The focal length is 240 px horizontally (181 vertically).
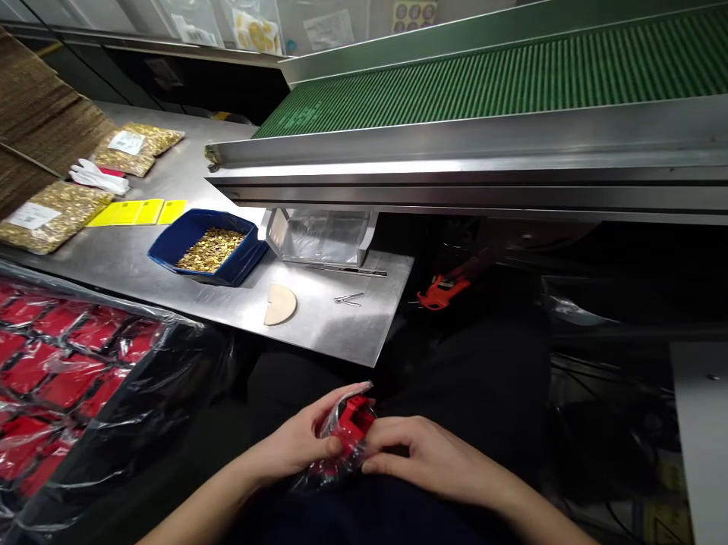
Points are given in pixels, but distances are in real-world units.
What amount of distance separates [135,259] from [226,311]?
263 millimetres

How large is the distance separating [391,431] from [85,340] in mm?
523

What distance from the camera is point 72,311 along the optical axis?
388mm

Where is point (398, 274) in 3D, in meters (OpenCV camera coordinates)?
(0.065, 0.007, 0.481)

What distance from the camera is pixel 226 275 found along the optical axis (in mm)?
403

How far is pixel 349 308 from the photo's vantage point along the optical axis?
1.473ft

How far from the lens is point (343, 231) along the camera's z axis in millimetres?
510

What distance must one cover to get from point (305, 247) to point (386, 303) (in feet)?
0.712

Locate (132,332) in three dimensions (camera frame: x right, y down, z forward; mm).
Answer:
(-402, 138, 385)

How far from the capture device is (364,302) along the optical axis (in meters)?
0.456

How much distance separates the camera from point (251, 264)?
0.458 meters

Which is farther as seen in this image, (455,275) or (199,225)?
(455,275)

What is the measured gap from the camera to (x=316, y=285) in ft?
1.537

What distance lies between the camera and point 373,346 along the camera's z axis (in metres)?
0.424

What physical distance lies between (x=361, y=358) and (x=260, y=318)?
20.7cm

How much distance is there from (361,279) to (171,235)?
370 mm

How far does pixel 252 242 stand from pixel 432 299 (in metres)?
0.396

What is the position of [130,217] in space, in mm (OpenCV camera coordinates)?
(-549, -171, 521)

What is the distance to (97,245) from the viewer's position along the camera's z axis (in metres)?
0.488
